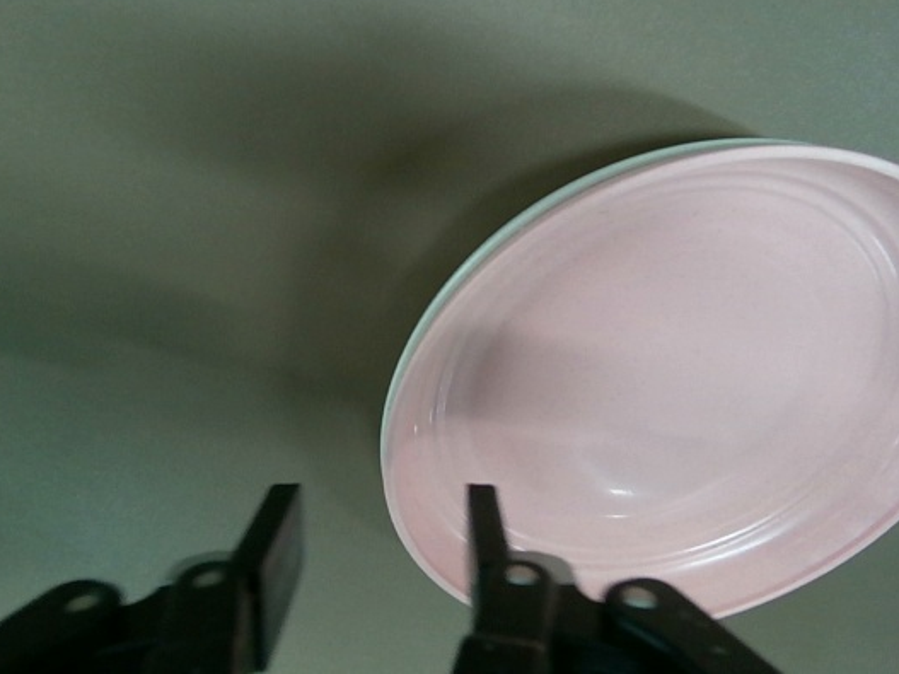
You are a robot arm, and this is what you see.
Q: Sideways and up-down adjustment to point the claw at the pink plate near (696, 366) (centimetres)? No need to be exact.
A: 10 cm right and 3 cm up, roughly.
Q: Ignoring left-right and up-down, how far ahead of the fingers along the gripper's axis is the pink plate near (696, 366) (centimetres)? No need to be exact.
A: About 6 cm along the axis.
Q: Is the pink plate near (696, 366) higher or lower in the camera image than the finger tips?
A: In the camera image, the pink plate near (696, 366) appears higher than the finger tips.
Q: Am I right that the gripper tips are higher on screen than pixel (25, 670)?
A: Yes.
